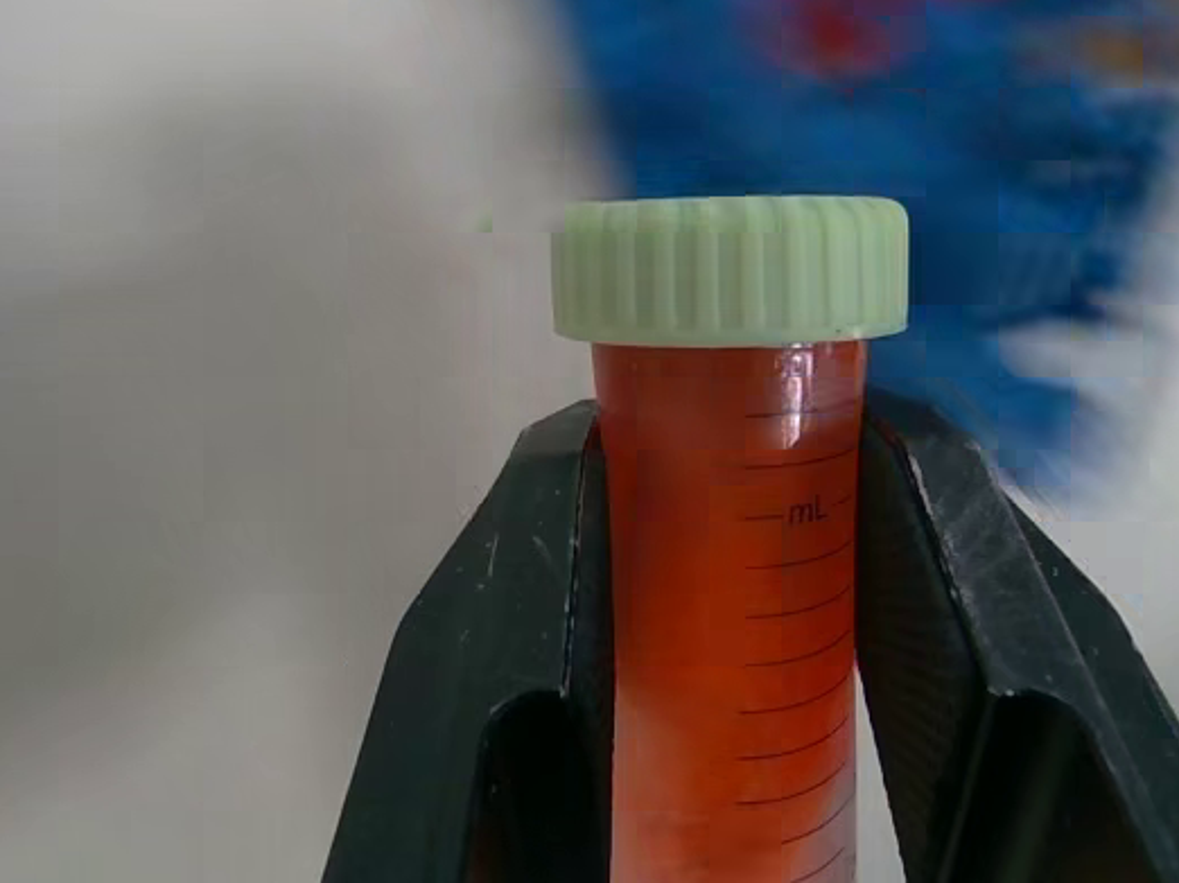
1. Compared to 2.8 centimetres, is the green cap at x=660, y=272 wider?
no
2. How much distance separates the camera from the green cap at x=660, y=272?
approx. 78 millimetres
